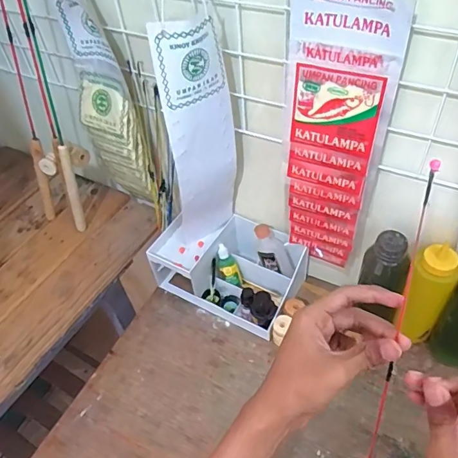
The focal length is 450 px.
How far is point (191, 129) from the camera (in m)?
0.597
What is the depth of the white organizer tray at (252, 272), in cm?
77.6
